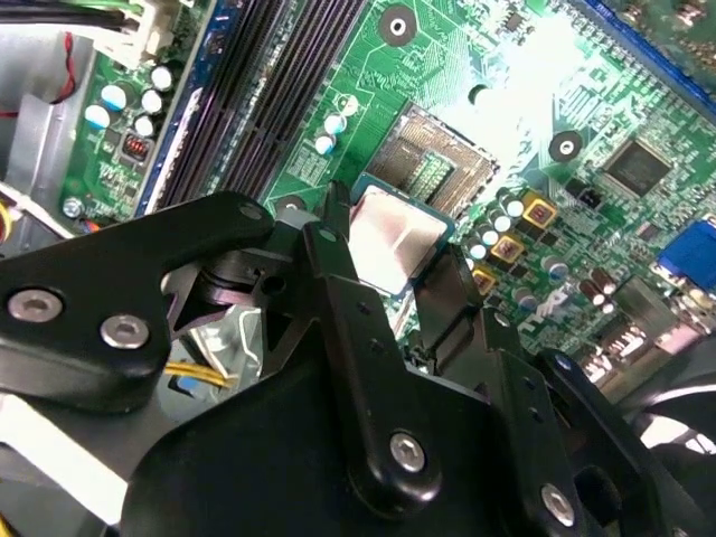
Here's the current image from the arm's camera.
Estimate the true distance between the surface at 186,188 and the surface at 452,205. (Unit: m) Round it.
about 0.10 meters

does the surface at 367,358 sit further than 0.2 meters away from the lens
nope

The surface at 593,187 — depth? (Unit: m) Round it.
about 0.17 meters

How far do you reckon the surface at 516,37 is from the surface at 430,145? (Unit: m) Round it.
about 0.04 meters

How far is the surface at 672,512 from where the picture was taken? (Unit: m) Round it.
about 0.08 meters

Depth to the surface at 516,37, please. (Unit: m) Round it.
about 0.14 meters

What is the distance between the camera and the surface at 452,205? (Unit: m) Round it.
about 0.17 meters

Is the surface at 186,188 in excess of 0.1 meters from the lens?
yep

